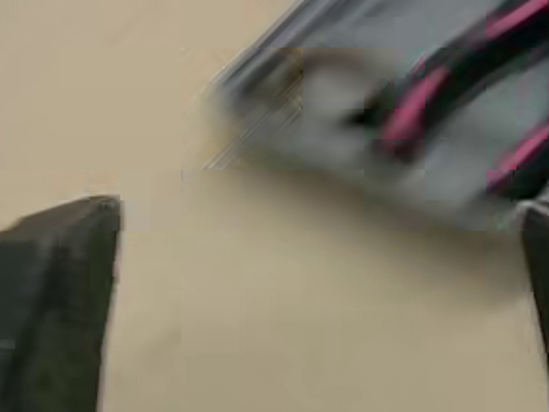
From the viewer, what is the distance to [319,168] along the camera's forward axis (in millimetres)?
251

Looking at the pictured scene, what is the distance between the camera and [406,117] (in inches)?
9.29

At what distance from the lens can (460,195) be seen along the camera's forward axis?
0.718 ft

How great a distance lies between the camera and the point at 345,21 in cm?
28.6

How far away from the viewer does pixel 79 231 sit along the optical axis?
8.3 cm

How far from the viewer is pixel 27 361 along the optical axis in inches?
2.52

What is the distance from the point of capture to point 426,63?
248 millimetres
